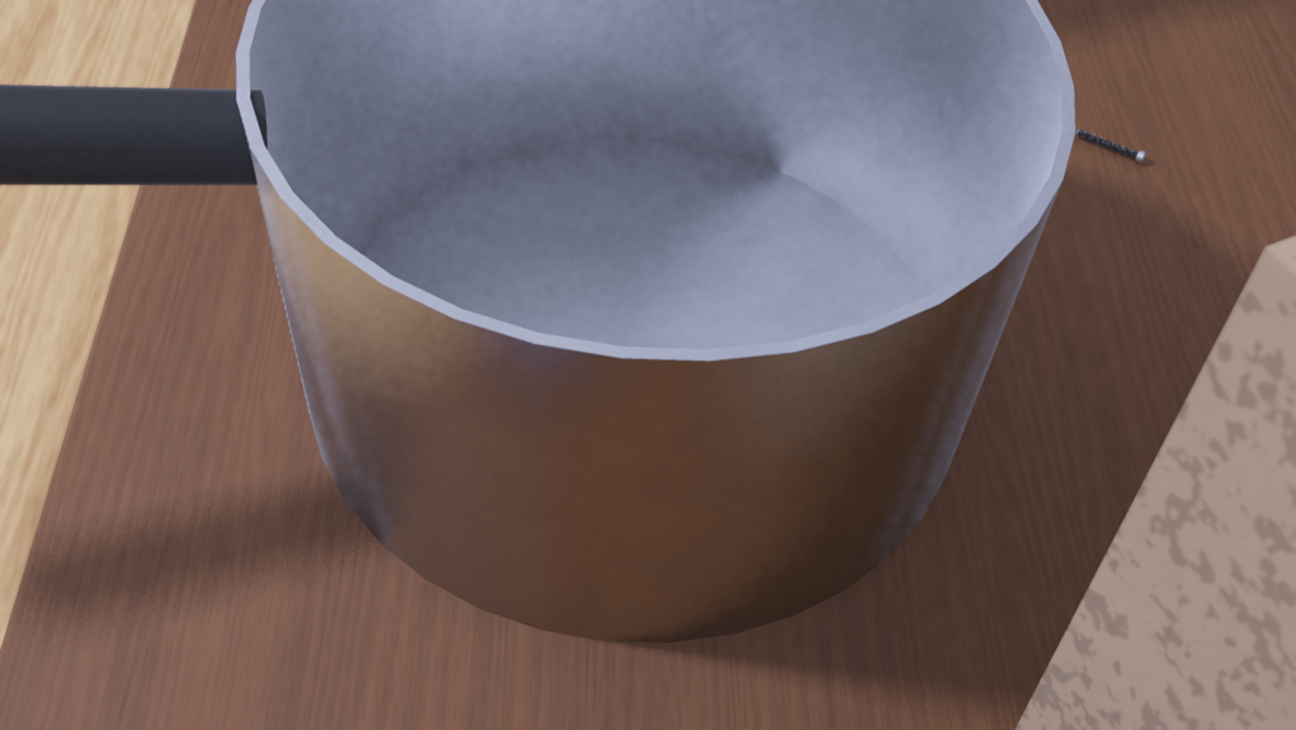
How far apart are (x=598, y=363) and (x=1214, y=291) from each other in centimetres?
26.5

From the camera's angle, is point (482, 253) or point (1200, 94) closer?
point (482, 253)

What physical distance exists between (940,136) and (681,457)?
163mm

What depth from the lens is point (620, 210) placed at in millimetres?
482

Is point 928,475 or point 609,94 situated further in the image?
point 609,94

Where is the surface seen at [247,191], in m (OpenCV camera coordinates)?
(-0.130, -0.056, 0.485)

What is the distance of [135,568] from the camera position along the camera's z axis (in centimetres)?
39.1

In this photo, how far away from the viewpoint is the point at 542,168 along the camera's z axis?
1.620 ft

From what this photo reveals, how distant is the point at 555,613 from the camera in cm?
37.7

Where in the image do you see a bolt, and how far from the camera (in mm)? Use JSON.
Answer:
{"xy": [1112, 145], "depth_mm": 518}

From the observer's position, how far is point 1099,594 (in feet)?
0.742

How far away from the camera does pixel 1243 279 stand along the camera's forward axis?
19.03 inches

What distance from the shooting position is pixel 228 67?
52.5 centimetres

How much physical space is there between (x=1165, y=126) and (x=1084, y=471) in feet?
0.544

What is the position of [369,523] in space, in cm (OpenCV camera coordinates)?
(-7.4, 4.2, 39.8)

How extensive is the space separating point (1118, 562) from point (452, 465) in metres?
0.168

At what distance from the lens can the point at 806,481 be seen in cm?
34.0

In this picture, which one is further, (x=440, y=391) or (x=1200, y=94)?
(x=1200, y=94)
